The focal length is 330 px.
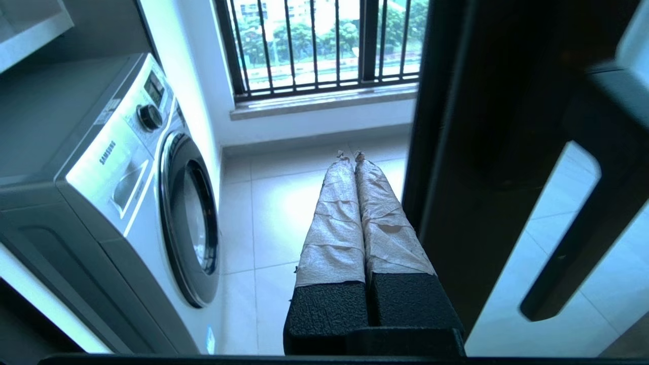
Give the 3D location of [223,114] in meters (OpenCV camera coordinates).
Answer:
(-0.586, -0.407, 1.871)

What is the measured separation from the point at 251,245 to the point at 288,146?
0.775 metres

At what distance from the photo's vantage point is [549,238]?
4.769 ft

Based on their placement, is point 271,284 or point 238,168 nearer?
point 271,284

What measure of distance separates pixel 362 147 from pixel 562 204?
108.3cm

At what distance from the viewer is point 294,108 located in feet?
6.418

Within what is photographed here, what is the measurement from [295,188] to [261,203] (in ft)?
0.657

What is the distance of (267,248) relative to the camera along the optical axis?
58.45 inches

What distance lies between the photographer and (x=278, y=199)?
1.719 metres

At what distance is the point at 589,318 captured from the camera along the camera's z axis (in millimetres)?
1189

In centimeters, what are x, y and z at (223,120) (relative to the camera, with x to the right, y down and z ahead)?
(-59.3, -37.6, 189.3)

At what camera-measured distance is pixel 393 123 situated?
2107mm

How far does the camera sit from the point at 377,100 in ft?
6.592

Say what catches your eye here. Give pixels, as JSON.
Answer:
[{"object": "stile", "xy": [456, 151]}, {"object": "handle", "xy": [580, 232]}]

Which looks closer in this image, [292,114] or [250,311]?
[250,311]

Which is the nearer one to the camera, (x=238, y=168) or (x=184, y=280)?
(x=184, y=280)

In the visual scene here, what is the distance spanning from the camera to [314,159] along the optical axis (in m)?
1.931

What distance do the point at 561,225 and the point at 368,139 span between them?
3.706ft
